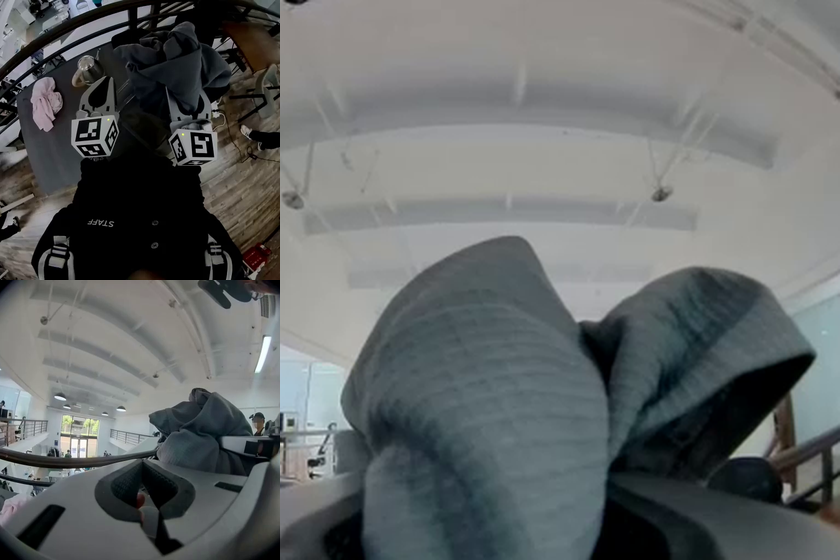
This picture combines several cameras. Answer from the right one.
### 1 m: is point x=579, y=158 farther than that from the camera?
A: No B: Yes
B

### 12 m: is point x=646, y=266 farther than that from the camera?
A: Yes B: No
B

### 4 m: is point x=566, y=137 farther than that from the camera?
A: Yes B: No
B

